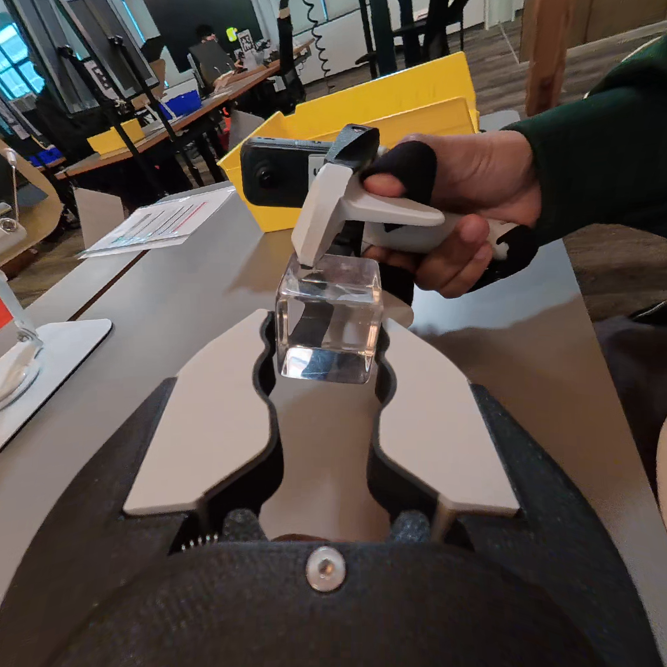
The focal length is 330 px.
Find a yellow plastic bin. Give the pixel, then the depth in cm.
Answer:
(386, 119), 32.8 cm

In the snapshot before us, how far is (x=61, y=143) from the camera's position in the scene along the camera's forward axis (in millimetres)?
2515

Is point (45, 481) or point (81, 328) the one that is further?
point (81, 328)

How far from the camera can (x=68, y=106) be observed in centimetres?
107.5

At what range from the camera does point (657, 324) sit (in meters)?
0.29

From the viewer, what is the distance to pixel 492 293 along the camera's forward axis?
0.864ft

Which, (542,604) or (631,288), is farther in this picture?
(631,288)

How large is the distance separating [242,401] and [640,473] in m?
0.19

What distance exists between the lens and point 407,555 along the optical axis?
5.0 cm

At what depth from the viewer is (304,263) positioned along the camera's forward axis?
126 millimetres

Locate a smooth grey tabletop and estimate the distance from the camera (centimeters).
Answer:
(150,311), 41.2 centimeters

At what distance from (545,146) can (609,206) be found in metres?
0.06

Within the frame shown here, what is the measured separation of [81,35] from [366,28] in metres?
2.13

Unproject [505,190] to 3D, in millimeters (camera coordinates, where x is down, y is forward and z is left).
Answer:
(-83, 196, -100)

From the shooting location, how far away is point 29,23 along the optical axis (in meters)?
0.97

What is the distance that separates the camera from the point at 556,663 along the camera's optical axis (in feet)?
0.13

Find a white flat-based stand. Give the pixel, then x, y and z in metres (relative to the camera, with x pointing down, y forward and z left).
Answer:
(22, 371), at (0.045, 0.374, 0.352)

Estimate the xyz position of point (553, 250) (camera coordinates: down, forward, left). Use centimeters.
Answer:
(-6.8, 27.9, -18.3)

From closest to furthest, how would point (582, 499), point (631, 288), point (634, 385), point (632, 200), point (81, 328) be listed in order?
point (582, 499) → point (632, 200) → point (634, 385) → point (81, 328) → point (631, 288)

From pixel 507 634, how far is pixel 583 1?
4.61m
